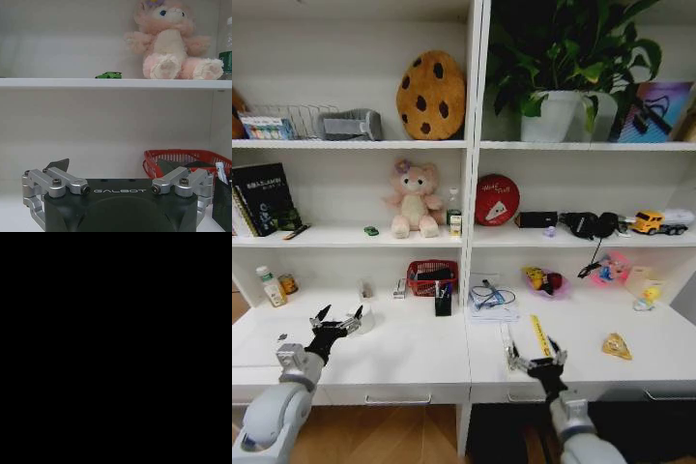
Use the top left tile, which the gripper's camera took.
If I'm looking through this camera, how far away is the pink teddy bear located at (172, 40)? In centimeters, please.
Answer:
54.9 centimeters
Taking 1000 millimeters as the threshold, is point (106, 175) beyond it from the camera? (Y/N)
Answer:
N
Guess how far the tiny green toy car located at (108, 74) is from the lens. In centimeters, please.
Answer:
49.1 centimeters
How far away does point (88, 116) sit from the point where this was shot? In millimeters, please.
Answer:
669 millimeters
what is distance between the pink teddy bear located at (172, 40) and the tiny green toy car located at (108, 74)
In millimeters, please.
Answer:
215 millimeters
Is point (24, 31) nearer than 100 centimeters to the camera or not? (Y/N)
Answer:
Y
